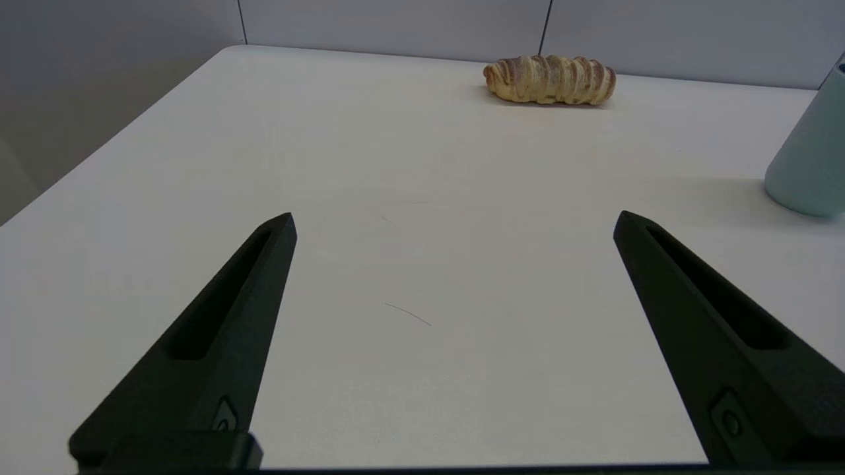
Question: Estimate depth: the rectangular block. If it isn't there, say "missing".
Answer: missing

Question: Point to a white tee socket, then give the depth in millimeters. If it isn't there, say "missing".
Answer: missing

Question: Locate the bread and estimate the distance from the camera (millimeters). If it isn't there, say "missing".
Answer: [550, 80], 468 mm

